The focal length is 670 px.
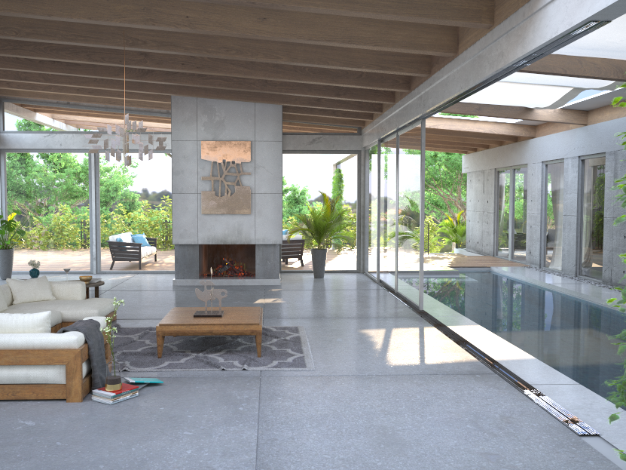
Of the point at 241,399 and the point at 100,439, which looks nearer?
the point at 100,439

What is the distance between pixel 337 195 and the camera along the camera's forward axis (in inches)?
577

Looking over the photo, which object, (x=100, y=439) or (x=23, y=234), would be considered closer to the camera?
(x=100, y=439)

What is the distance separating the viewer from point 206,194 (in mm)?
12306

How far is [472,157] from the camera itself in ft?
68.3

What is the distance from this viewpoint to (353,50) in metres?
8.29

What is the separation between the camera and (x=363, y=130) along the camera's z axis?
14.3 m

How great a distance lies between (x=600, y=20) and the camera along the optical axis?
4383 mm

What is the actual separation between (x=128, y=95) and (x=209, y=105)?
1.67m

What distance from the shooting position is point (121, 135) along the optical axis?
6803 millimetres

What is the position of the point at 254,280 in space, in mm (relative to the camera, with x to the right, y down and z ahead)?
(-1087, 847, 12486)

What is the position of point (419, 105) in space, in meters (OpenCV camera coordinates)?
(1.44, -1.74, 9.04)

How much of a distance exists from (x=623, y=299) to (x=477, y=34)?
365 centimetres

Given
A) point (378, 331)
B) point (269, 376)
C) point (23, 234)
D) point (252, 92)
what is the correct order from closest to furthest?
point (269, 376) < point (378, 331) < point (252, 92) < point (23, 234)

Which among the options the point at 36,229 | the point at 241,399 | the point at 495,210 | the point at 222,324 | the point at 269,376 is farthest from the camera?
the point at 495,210

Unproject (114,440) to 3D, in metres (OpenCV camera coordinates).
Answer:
(-1.30, 1.35, 4.34)

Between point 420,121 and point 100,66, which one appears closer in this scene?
point 420,121

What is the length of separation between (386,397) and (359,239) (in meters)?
9.42

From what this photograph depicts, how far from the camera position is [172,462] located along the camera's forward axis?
13.1ft

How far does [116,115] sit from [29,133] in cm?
188

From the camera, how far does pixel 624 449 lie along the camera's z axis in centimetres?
428

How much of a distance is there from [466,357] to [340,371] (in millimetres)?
1435

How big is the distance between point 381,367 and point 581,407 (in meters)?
1.85
